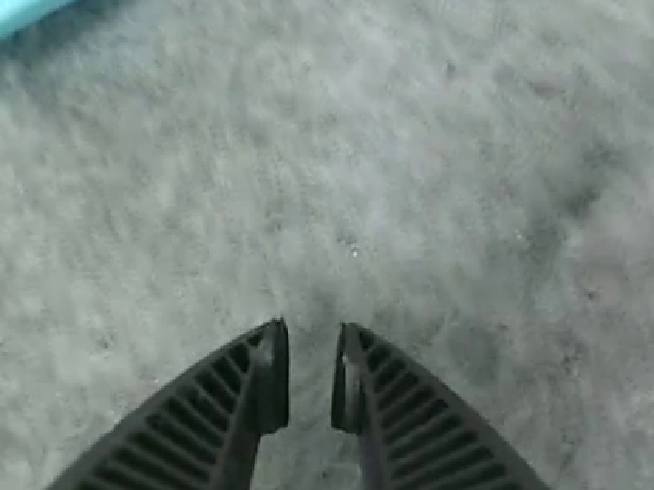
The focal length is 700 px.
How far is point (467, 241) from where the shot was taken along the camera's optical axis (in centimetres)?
15.9

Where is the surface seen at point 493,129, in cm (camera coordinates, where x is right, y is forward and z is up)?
(4.0, 16.5, 2.8)

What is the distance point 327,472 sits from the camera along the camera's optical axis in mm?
145

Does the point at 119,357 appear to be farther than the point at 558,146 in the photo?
No

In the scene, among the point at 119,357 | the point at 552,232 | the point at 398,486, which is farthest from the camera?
the point at 552,232

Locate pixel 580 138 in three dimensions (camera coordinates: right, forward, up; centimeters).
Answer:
(6.2, 16.8, 2.6)

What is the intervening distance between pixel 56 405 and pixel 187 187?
51 millimetres

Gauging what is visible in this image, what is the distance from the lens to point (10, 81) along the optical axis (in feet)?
0.488

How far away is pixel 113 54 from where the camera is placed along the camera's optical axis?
153mm

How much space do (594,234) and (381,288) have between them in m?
0.054

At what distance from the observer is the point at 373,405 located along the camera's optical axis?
0.353 ft

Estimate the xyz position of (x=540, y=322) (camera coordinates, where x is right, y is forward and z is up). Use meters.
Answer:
(0.049, 0.158, -0.018)

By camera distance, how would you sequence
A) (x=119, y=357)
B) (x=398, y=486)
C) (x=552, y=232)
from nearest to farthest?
1. (x=398, y=486)
2. (x=119, y=357)
3. (x=552, y=232)

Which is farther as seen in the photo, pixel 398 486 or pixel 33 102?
pixel 33 102

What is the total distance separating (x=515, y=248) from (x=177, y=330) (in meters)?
0.078

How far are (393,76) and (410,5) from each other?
0.063 feet

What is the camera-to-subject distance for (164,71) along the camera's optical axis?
0.155 m

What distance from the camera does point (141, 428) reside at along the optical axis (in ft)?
0.323

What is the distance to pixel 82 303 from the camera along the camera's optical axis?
0.143 meters

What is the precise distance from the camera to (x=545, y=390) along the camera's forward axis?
0.155 meters

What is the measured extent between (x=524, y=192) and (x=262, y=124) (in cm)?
6.4

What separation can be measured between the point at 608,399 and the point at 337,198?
7.7 centimetres

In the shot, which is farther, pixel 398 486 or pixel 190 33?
pixel 190 33
